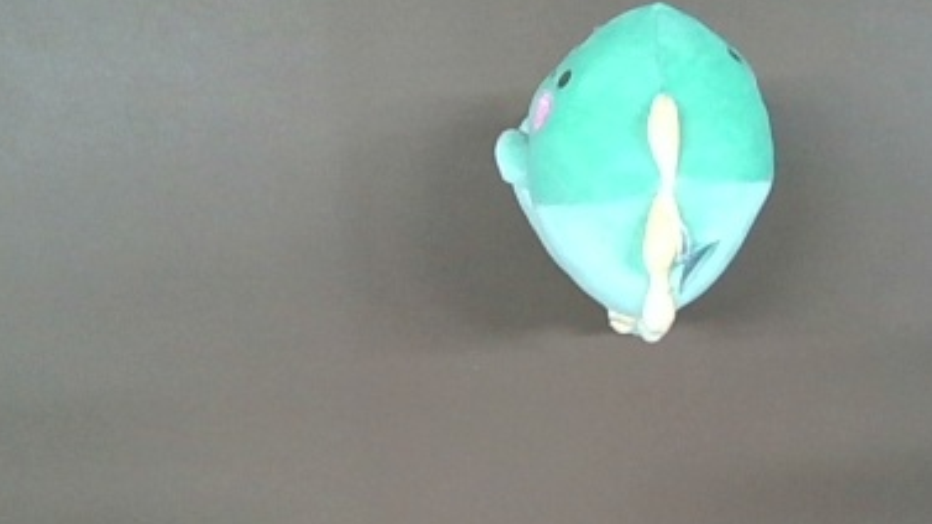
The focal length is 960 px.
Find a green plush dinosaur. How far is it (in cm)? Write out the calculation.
Pixel: (636, 164)
Edge pixels: (554, 257), (746, 65)
Apparent size = sqrt((746 - 554)^2 + (257 - 65)^2) = 272 px
Actual size: about 11.1 cm
Distance from the camera = focal length * actual size / apparent size = 960 * 11.1 / 272 = 39.2 cm
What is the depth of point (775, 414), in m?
0.571
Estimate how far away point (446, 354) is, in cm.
56.8
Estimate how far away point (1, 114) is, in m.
0.543
